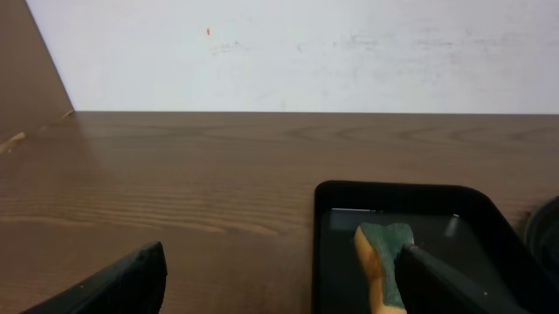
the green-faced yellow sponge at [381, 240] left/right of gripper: right
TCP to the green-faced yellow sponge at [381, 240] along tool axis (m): 0.135
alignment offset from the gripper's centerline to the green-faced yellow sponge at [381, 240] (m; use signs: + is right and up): (0.094, -0.116)
